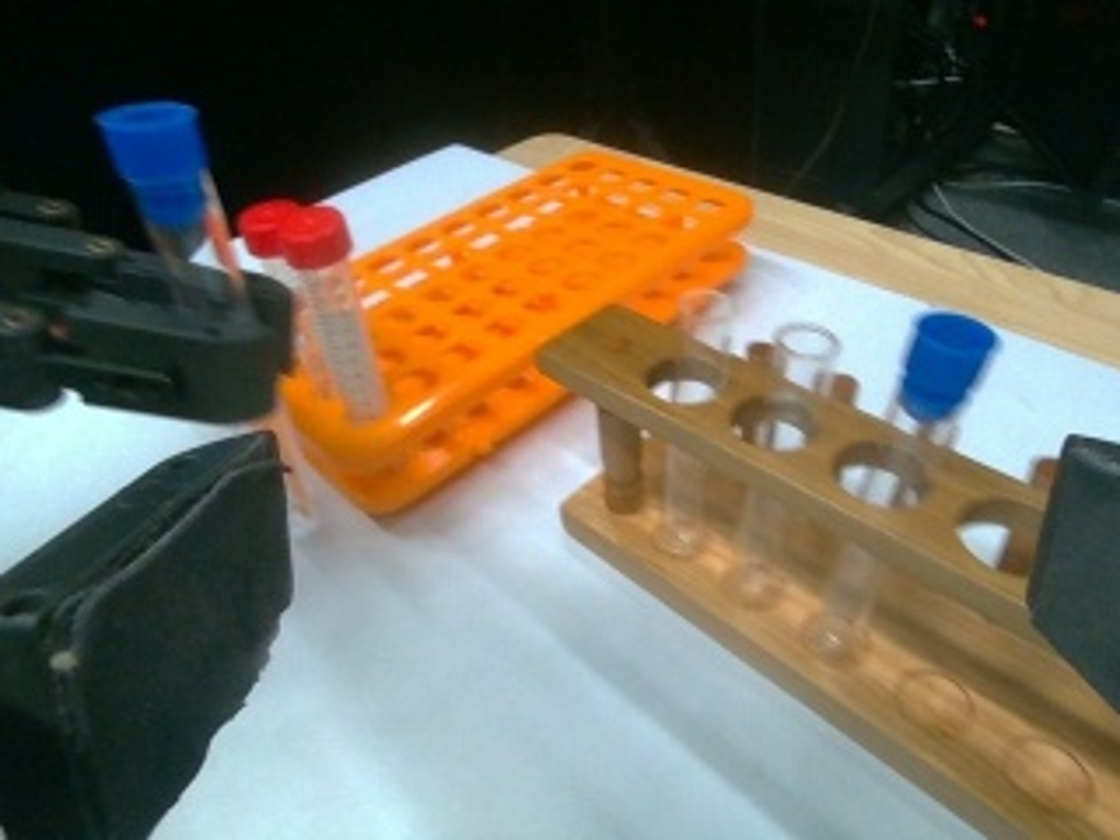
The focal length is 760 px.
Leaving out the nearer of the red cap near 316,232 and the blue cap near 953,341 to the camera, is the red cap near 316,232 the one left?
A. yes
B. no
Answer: A
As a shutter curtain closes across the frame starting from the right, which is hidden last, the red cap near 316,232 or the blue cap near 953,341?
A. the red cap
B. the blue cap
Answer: A
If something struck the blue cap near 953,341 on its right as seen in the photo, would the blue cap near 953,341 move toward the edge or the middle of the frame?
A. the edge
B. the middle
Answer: B
